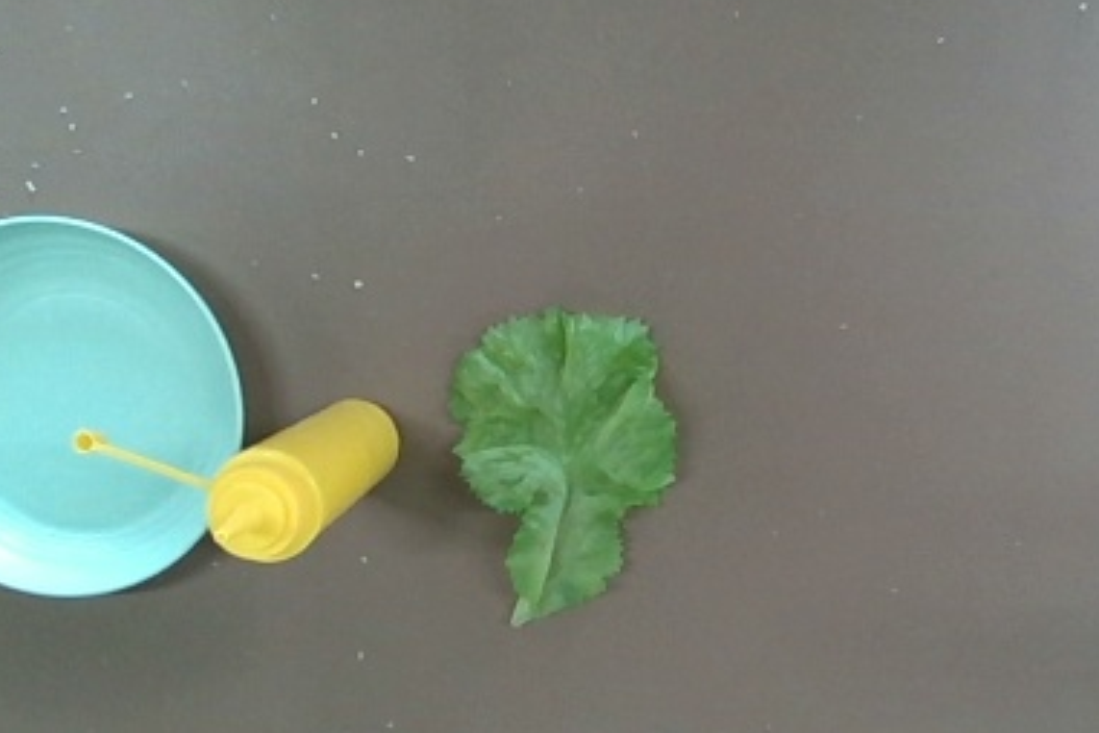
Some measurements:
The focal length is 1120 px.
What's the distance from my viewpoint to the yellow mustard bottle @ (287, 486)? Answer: approximately 45.2 cm
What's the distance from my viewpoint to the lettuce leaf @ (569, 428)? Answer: approximately 57.9 cm
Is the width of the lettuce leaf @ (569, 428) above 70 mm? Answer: yes
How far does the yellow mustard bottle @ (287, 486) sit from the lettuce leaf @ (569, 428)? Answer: approximately 16.5 cm
